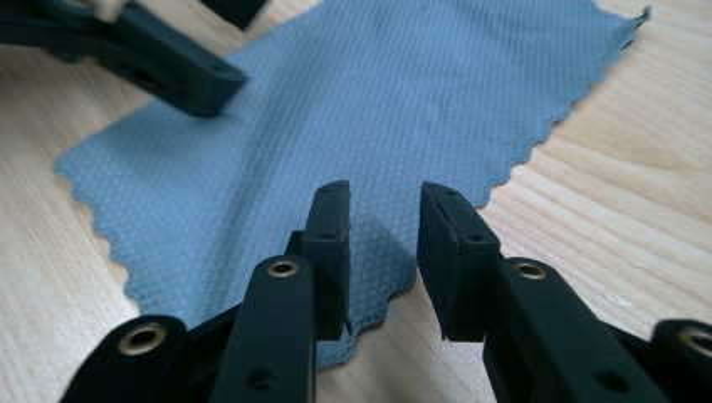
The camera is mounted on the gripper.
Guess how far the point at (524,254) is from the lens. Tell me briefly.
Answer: Roughly 11.7cm from the viewpoint.
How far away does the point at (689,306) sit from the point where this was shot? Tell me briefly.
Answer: Depth: 10.8cm.
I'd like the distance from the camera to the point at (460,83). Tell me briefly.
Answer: The camera is 15.9cm from the point at (460,83).
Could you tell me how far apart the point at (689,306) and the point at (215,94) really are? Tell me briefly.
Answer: Around 16.3cm.
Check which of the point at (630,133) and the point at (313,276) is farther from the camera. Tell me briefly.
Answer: The point at (630,133) is deeper.
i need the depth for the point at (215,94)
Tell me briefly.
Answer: Approximately 12.5cm.
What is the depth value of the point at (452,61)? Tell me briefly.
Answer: About 16.6cm.
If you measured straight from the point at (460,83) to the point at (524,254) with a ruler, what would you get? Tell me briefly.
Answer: I'd say 8.1cm.
